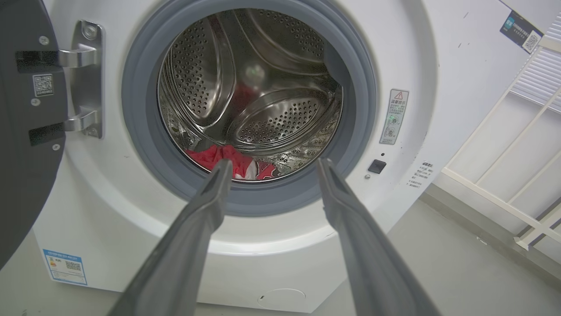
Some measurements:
From the lens, the spot at (243, 178) is about 0.476 metres away.
The distance of the spot at (315, 137) from the spot at (247, 233) is about 0.387 metres.
Comparing how far the spot at (217, 246) and the spot at (108, 179) are from the camera, the nearer is the spot at (108, 179).
The spot at (315, 137) sits deeper in the scene than the spot at (130, 41), by 0.454 metres.
The spot at (247, 233) appears at a camera distance of 0.409 metres.
Between the spot at (324, 285) and the spot at (130, 41), the distance is 0.569 metres.
The camera's distance to the spot at (324, 285) comes out to 0.501 metres.
The distance from the spot at (217, 246) to the spot at (243, 178) is 0.143 metres.
